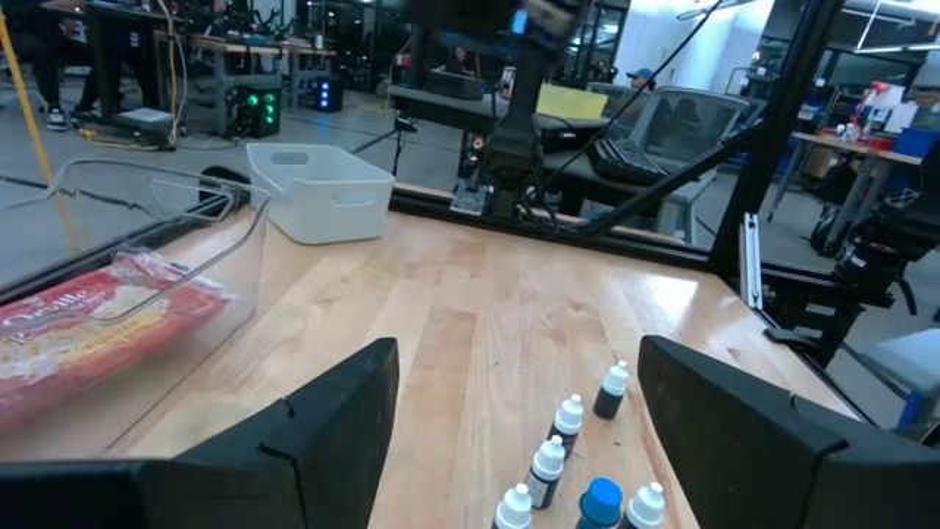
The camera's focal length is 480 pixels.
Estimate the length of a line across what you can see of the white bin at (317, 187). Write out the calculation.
Real size ≈ 16.1 cm
Edge pixels: (265, 192), (389, 196)
Size in the image = sqrt((389 - 265)^2 + (196 - 192)^2) = 124 px
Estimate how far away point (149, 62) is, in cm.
402.9
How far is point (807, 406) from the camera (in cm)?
7.0
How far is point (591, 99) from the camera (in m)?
1.296
